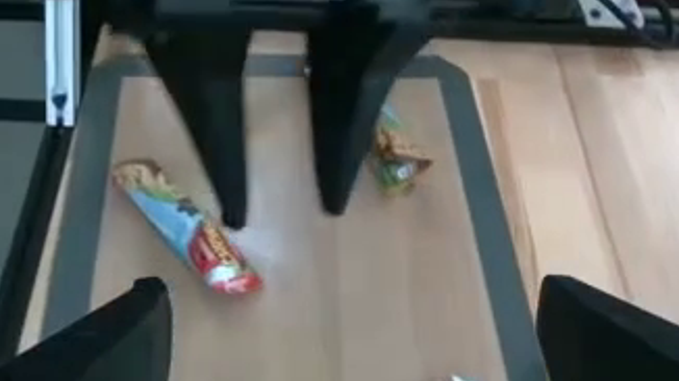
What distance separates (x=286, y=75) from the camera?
1.733 feet

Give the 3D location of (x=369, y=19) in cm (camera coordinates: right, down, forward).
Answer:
(1.0, -5.8, 23.3)

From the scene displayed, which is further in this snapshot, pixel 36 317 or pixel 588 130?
pixel 588 130

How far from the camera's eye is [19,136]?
58.22 inches

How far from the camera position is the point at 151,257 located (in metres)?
0.422

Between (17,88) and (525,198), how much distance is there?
4.640 feet

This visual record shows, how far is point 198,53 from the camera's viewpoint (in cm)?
20.3

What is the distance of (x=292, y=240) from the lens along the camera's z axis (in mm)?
440

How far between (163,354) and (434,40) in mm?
506

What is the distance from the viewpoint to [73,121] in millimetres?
482

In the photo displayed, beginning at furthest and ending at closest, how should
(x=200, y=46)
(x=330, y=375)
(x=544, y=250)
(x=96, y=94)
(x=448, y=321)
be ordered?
(x=96, y=94) → (x=544, y=250) → (x=448, y=321) → (x=330, y=375) → (x=200, y=46)

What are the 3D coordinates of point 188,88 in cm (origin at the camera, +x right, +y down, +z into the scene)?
(-5.0, -3.4, 22.1)

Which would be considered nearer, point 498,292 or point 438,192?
point 498,292

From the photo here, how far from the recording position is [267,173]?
471 millimetres

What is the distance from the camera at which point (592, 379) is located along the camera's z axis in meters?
0.092

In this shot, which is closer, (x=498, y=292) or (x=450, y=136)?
(x=498, y=292)

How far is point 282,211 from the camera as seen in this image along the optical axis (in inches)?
17.82

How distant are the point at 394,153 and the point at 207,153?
0.825 feet

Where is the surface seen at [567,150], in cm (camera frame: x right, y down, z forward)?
(16.8, -2.9, 51.0)

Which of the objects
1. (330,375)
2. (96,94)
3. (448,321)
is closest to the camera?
(330,375)

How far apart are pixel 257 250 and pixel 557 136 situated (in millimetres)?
246

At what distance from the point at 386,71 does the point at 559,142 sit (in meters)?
0.316

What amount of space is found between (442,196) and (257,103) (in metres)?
0.154
